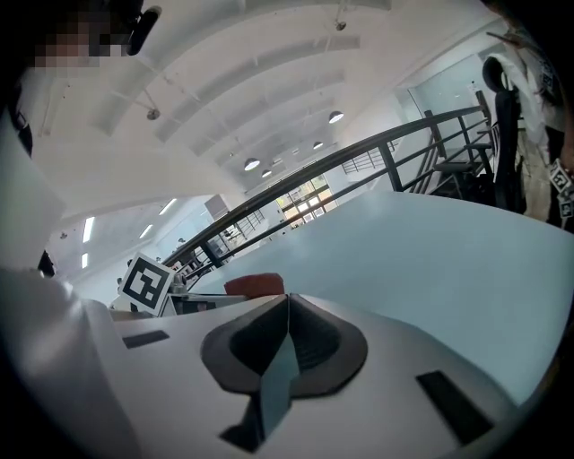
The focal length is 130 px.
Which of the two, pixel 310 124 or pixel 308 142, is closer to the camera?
pixel 310 124

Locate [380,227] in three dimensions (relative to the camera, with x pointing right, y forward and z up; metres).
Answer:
(0.253, 0.328, -0.004)

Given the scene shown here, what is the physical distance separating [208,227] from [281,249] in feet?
2.035

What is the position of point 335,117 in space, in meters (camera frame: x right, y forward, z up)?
(1.512, 3.495, 3.467)

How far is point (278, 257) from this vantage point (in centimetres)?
50.6

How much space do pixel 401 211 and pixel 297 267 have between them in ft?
1.170

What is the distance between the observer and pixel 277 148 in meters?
5.904

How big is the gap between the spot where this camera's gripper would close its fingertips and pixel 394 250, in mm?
255

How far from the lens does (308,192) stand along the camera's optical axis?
7.597 m

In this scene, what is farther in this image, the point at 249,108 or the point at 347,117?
the point at 347,117

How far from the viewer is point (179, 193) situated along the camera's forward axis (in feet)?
9.312

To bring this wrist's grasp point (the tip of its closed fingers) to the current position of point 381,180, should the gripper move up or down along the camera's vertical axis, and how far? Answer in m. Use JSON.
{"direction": "up", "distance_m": 0.908}

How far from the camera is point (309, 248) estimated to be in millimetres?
440

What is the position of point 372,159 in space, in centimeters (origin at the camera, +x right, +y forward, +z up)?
(356.8, 482.9, 284.1)

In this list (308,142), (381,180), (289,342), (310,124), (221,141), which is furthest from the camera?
(308,142)

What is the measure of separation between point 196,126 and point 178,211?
140.95 inches

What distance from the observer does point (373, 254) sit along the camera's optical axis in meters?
0.258

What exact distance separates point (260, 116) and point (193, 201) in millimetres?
4088

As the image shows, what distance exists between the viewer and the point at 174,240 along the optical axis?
4973 millimetres

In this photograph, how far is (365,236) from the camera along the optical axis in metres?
0.333

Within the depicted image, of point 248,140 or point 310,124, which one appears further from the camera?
point 310,124

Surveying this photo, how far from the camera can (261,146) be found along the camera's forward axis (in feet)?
16.967

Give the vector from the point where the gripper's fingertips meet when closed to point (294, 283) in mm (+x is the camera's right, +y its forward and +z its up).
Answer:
(21, 204, -88)

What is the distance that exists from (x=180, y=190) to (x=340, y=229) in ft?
12.970

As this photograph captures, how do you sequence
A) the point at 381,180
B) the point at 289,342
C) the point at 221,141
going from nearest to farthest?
the point at 289,342, the point at 381,180, the point at 221,141

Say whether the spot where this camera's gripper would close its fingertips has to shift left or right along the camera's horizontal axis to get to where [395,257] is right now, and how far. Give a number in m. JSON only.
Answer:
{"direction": "right", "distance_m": 0.212}

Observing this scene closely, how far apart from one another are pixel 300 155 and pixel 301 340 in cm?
751.0
